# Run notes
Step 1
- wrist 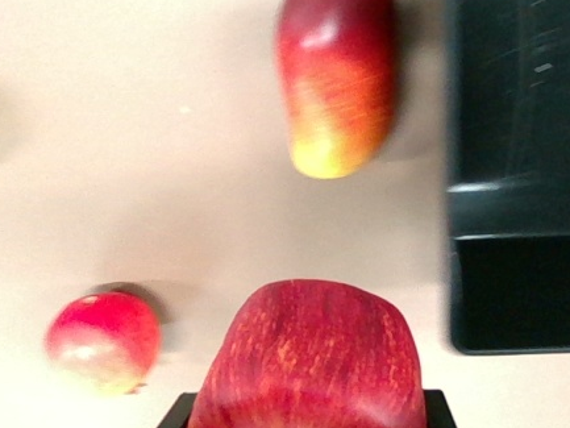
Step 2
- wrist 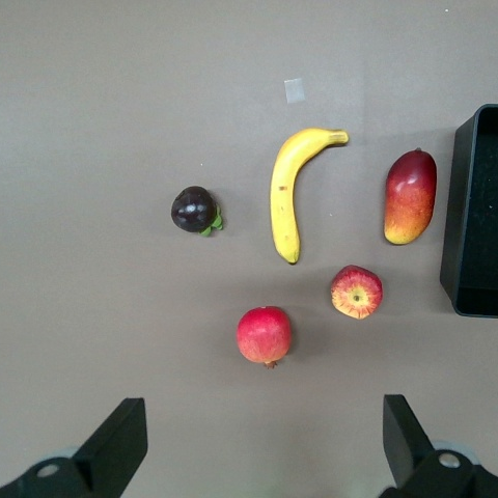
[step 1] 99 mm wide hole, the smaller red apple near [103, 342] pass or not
Yes
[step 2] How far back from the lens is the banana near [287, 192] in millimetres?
About 528 mm.
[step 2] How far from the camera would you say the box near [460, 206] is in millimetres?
I'd estimate 478 mm.
